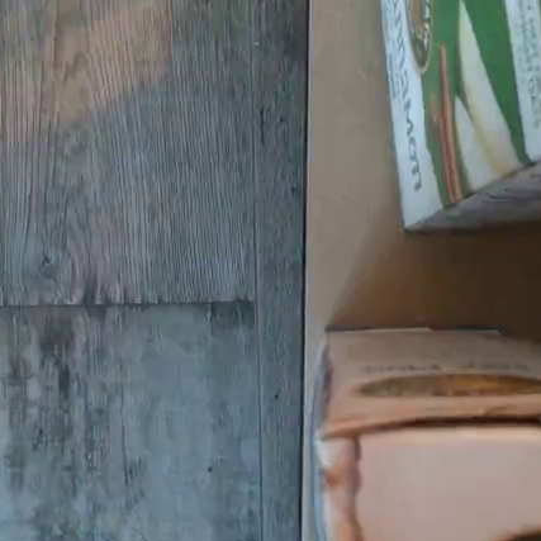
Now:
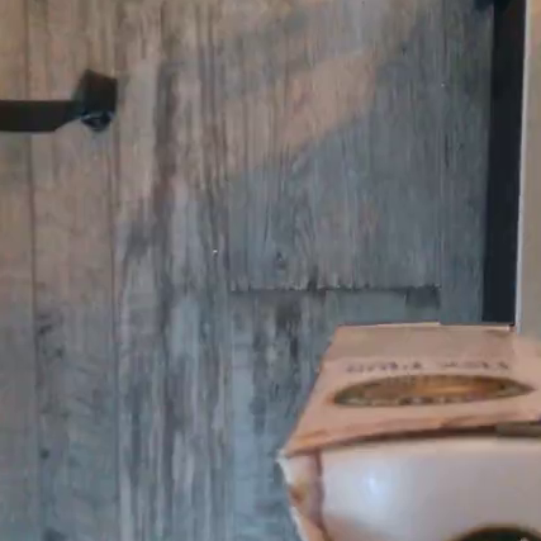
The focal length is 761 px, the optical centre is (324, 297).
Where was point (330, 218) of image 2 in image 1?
[112, 212]
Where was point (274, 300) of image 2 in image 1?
[38, 319]
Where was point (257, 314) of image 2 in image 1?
[16, 337]
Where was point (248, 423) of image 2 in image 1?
[3, 479]
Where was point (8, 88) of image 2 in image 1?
out of view
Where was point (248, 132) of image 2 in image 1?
[7, 103]
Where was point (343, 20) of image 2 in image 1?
out of view
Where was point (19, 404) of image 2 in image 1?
out of view
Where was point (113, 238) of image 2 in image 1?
out of view
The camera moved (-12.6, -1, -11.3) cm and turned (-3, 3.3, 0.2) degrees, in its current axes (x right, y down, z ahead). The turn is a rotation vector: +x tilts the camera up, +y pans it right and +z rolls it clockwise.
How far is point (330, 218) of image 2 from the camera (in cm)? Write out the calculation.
In image 1: (112, 212)
Lens distortion: small
With the camera's turn undone = (112, 212) rotated by (3, -3.3, -0.2) degrees = (62, 170)
Parallax in x = 62 − 330 = -268 px
Pixels from centre = 62 − 324 = -262 px
Depth = (focal length × move right − pixels from centre × move ahead) ÷ parallax = (761 × (-12.6) − (-262) × (-11.3)) ÷ (-268) = (-9588.6 − 2960.6) ÷ (-268) = -12549.2 ÷ (-268) = 46.8 cm
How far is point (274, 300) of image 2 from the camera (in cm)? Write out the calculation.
In image 1: (38, 319)
Lens distortion: small
With the camera's turn undone = (38, 319) rotated by (3, -3.3, -0.2) degrees = (-13, 280)
Parallax in x = -13 − 274 = -287 px
Pixels from centre = -13 − 324 = -337 px
Depth = (focal length × move right − pixels from centre × move ahead) ÷ parallax = (761 × (-12.6) − (-337) × (-11.3)) ÷ (-287) = (-9588.6 − 3808.1) ÷ (-287) = -13396.7 ÷ (-287) = 46.7 cm
